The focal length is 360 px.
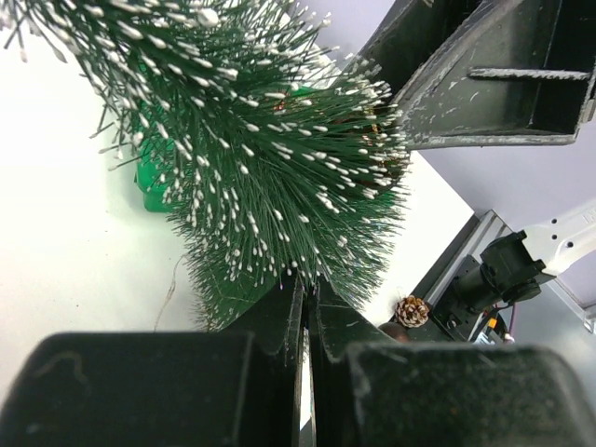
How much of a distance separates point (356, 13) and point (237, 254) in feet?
2.868

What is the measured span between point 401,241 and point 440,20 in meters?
0.495

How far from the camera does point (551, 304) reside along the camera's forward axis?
29.26 inches

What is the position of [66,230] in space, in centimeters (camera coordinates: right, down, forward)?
(-24.2, 0.7, 37.0)

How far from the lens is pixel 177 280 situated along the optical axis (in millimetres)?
398

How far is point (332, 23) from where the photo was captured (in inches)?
34.61

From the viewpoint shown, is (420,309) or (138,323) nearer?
(138,323)

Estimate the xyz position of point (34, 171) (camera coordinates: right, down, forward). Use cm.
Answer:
(-28.7, -5.6, 38.6)

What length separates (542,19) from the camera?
4.98 inches

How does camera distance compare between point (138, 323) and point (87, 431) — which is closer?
point (87, 431)

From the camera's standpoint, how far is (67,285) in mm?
343

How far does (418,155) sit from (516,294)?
409 millimetres

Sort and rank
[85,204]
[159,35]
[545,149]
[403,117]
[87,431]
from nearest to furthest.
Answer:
[87,431] < [159,35] < [403,117] < [85,204] < [545,149]

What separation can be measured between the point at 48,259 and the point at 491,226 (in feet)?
2.617

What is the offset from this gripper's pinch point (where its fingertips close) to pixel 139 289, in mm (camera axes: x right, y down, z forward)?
(-170, 48, 224)

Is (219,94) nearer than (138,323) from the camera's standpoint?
Yes

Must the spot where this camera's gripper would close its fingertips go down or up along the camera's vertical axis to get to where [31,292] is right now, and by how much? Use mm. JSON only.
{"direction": "down", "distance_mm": 43}

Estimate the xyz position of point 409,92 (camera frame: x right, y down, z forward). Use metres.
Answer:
(0.033, -0.041, 0.113)

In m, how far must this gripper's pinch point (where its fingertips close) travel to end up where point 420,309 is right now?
0.415

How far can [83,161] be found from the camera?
0.420 meters

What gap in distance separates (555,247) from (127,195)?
1.768 ft

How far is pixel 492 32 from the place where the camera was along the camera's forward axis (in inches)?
4.63

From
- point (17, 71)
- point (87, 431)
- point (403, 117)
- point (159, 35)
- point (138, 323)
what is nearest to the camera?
point (87, 431)

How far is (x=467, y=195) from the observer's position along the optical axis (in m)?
0.858

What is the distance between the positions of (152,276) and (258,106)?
13.04 inches

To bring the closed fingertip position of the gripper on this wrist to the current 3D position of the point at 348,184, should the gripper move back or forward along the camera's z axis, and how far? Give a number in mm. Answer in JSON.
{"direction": "back", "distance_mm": 31}

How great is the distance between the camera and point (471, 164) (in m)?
0.820
